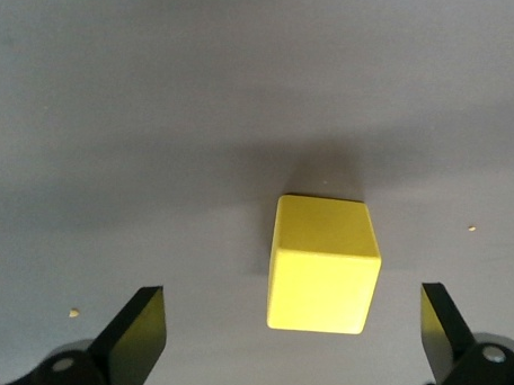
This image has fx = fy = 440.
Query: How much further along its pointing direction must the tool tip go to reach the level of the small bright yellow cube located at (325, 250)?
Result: It's 0.040 meters.
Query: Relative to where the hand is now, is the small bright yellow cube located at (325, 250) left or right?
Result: Right, I think.
